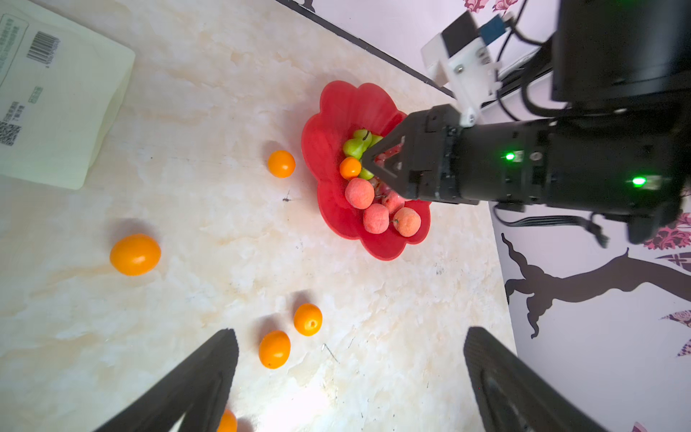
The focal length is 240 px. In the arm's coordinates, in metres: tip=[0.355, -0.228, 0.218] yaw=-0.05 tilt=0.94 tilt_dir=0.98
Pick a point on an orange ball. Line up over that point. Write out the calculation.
Orange ball: at (135, 252)
Going straight down, the gripper lands at: (234, 309)
Offset right in the picture ≈ -0.086 m
Offset up in the picture ≈ 0.047 m
Picture right, in the arm's axes = (cos(yaw), sin(yaw)) = (cos(-0.05), sin(-0.05)) = (0.999, -0.050)
Picture up, in the arm's axes = (-sin(yaw), cos(yaw)) = (0.050, 0.999)
Move = offset right · picture right + offset up · picture up = -0.086 · (0.999, -0.050) + 0.047 · (0.050, 0.999) = (-0.084, 0.051) m
Target = tip + move = (0.355, -0.228) + (-0.084, 0.051) = (0.271, -0.177) m
Length of the move = √((-0.084)² + 0.051²) = 0.098 m
Lined up before moving (within 0.02 m)? 0.098 ≥ 0.02, so no
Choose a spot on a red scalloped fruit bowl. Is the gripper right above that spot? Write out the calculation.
Red scalloped fruit bowl: at (353, 108)
Going straight down, the gripper lands at: (234, 309)
Offset right in the picture ≈ 0.133 m
Offset up in the picture ≈ 0.268 m
Picture right, in the arm's axes = (cos(yaw), sin(yaw)) = (cos(-0.05), sin(-0.05)) = (0.999, -0.050)
Picture up, in the arm's axes = (-sin(yaw), cos(yaw)) = (0.050, 0.999)
Move = offset right · picture right + offset up · picture up = 0.133 · (0.999, -0.050) + 0.268 · (0.050, 0.999) = (0.146, 0.261) m
Target = tip + move = (0.355, -0.228) + (0.146, 0.261) = (0.501, 0.033) m
Length of the move = √(0.146² + 0.261²) = 0.299 m
Lined up (within 0.02 m)? 0.299 ≥ 0.02, so no
